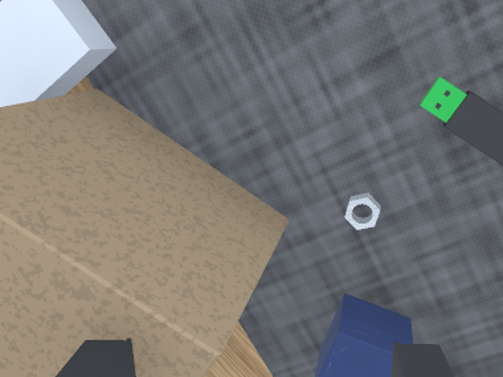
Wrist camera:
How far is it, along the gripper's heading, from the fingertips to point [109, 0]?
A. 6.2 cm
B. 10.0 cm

B

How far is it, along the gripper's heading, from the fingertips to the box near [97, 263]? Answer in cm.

0.7 cm

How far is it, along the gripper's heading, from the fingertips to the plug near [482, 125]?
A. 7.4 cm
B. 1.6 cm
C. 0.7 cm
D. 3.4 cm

A

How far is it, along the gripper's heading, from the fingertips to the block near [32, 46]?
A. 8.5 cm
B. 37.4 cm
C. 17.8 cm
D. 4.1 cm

A

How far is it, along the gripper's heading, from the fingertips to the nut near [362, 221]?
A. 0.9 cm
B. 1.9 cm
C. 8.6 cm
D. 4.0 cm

C

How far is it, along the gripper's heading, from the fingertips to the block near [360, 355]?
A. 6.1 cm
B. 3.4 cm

A

